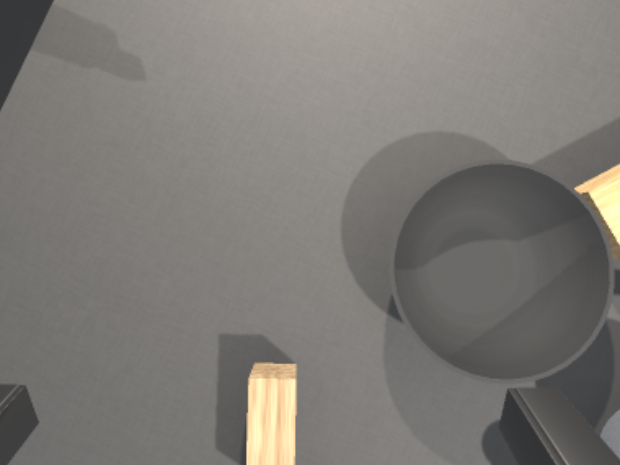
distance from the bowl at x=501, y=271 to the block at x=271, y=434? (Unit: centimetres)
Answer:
19.8 centimetres
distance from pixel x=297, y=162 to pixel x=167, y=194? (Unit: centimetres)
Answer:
10.3 centimetres
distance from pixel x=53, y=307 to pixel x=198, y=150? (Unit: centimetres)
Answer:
16.0 centimetres
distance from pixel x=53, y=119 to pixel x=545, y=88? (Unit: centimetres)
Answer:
38.2 centimetres
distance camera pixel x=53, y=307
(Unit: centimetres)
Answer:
28.7 centimetres
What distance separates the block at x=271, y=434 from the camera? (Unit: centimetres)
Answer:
25.0 centimetres
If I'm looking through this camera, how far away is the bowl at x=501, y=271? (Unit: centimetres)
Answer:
29.7 centimetres
